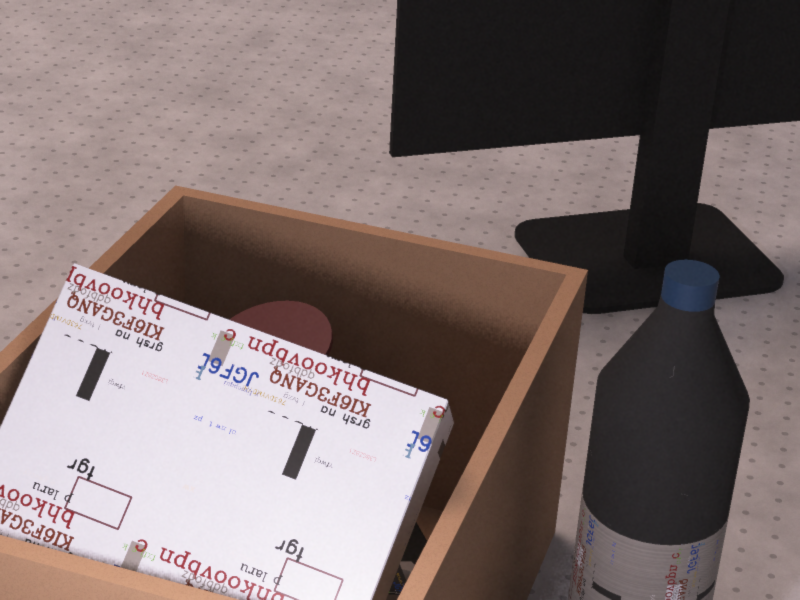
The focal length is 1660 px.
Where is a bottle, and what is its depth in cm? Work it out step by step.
Position in the image: (662, 453)
Edge pixels: (591, 424), (741, 444)
Span in pixels = sqrt((741 - 591)**2 + (444 - 424)**2) = 151 px
Real span ~ 8.6 cm
Distance = focal length * real span / span in pixels = 1660 * 8.6 / 151 = 94.5 cm
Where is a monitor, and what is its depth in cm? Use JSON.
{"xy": [603, 92], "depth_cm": 146.3}
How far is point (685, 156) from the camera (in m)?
1.49
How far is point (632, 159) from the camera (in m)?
1.77
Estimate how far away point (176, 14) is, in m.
2.06
